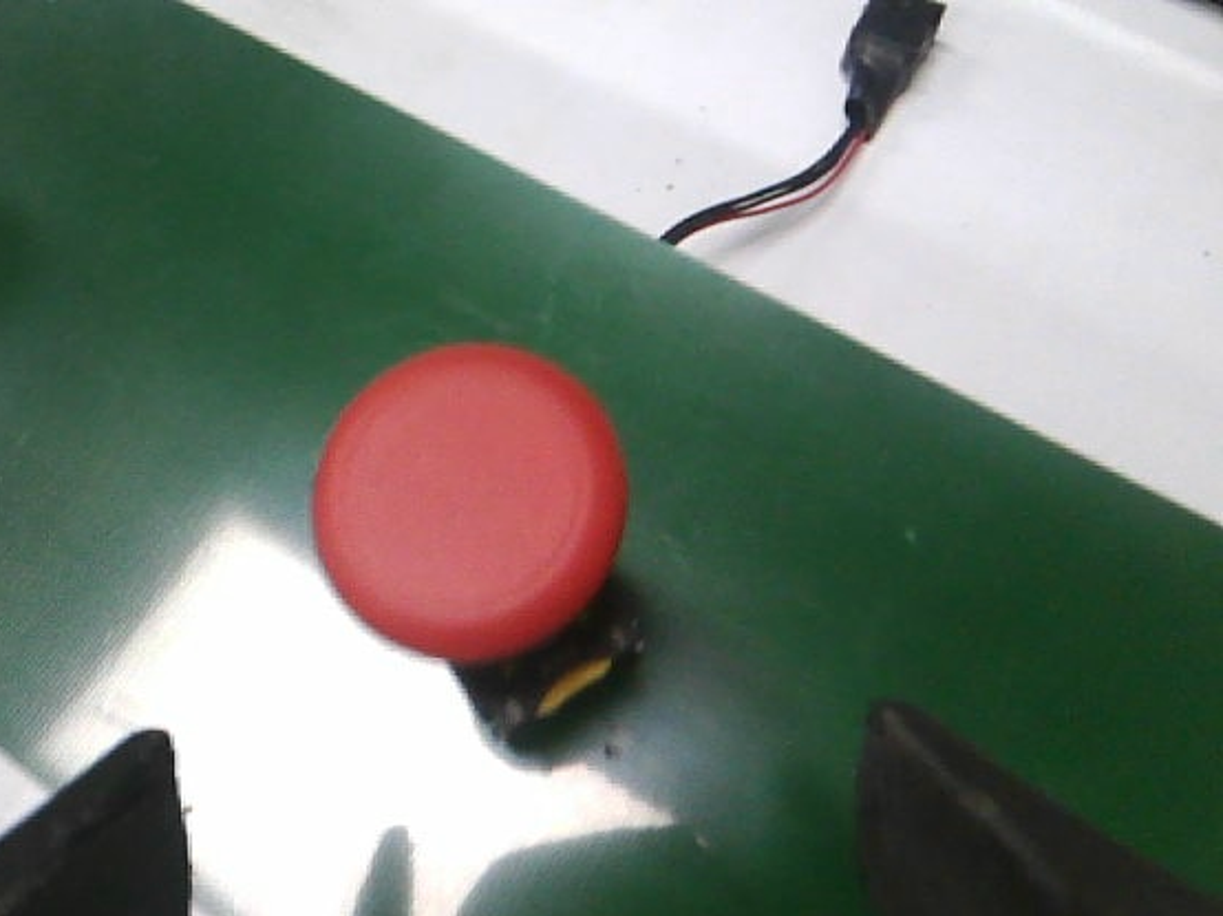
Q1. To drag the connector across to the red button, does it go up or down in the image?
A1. down

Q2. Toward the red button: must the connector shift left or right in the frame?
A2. left

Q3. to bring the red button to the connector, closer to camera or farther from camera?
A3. farther

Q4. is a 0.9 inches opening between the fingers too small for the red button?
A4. Yes.

